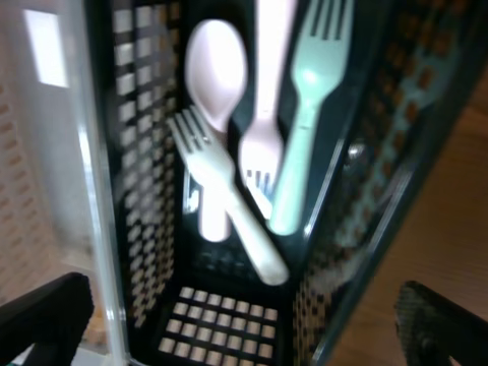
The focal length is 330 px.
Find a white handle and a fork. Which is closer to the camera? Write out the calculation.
White handle: pixel (269, 265), depth ≈ 25.4 cm
Fork: pixel (204, 156), depth ≈ 20.6 cm
Depths: 20.6 < 25.4
Answer: fork
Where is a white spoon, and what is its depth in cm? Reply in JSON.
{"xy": [216, 59], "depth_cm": 18.3}
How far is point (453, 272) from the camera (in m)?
0.242
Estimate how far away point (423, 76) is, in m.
0.120
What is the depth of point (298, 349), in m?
0.224
